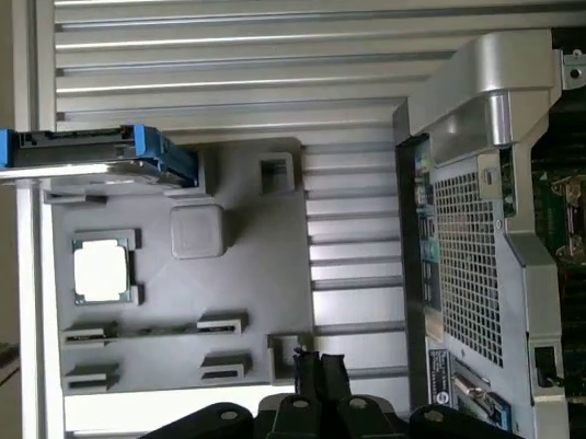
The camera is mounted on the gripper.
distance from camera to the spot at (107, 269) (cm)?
34.9 cm
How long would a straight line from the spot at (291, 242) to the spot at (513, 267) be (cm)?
19.0 cm
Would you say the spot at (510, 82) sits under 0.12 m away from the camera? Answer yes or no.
No
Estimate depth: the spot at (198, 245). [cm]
23.1 cm
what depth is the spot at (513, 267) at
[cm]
21.9 cm
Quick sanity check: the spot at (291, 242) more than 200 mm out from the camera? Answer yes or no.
Yes
